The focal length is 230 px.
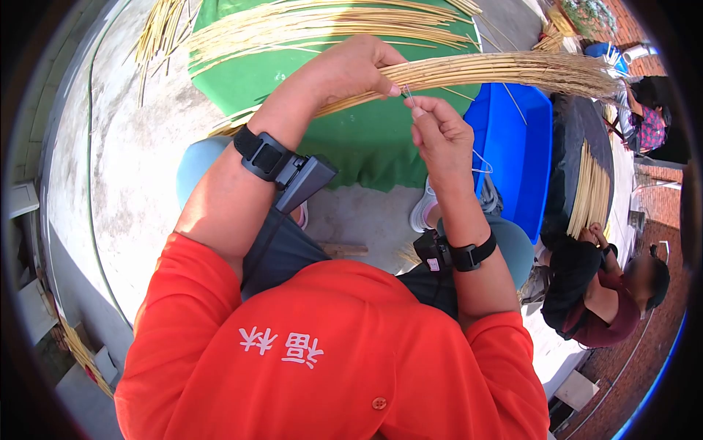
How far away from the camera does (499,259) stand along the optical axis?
9.61 inches

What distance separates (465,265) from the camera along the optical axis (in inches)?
10.00

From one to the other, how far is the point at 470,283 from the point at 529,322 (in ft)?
4.497

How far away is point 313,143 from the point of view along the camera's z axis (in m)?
0.474

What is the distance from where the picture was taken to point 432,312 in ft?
0.760

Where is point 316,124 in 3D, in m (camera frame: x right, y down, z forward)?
(-0.080, -0.201, 0.454)

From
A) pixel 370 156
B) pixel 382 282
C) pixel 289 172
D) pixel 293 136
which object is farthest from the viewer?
pixel 370 156

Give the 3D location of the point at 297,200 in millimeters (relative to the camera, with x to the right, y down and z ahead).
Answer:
(-56, -17, 221)

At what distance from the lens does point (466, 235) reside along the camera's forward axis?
0.239 m

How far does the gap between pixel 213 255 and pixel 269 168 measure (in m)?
0.104

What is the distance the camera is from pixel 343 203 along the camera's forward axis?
70.7 cm

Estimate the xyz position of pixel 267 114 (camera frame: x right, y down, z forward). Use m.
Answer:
(-0.073, -0.088, 0.169)

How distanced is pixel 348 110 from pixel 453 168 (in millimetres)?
326

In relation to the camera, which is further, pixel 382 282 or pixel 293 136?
pixel 382 282

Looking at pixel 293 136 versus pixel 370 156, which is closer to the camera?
pixel 293 136

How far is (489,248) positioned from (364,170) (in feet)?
1.475

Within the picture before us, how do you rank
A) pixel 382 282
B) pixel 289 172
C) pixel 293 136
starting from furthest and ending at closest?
pixel 382 282
pixel 289 172
pixel 293 136

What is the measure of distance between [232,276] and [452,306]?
327mm

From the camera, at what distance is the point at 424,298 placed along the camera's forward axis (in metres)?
0.365

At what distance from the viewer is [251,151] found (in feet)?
0.577

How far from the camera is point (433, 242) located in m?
0.277

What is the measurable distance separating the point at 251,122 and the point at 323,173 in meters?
0.085
